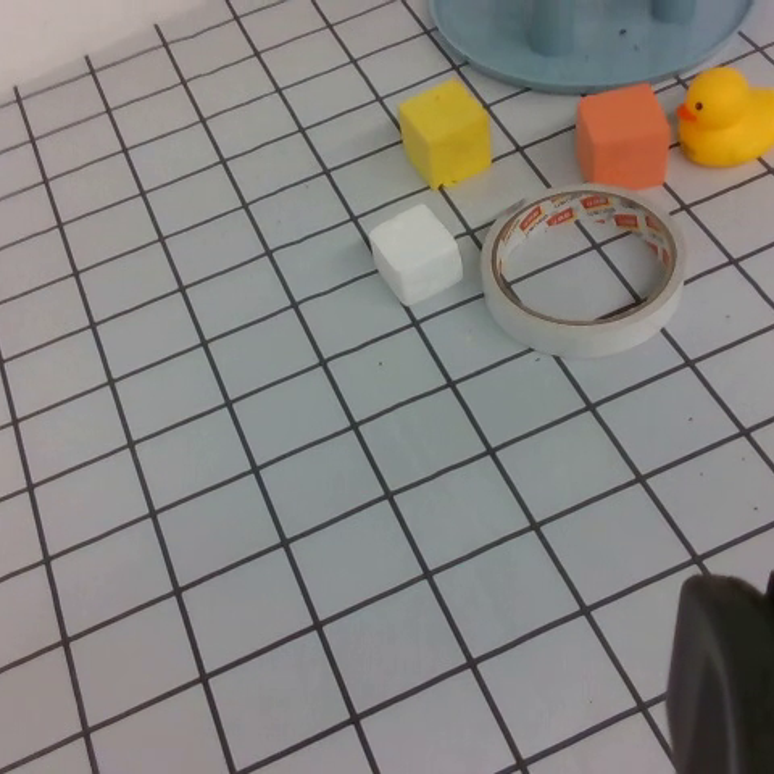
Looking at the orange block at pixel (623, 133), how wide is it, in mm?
46 millimeters

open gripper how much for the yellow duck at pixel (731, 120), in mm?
49 millimeters

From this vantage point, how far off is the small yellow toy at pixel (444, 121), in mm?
497 millimeters

